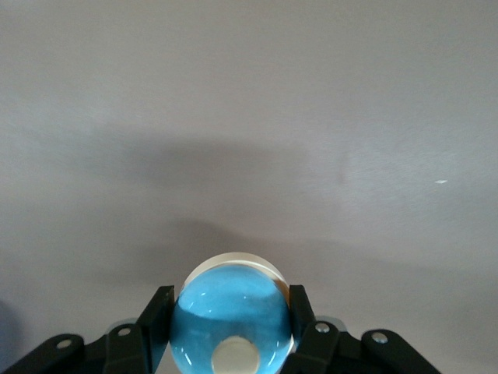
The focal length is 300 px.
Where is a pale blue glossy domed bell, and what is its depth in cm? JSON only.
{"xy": [230, 321], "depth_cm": 12.3}
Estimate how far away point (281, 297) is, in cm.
13.7
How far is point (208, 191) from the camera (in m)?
0.242
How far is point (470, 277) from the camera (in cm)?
22.9
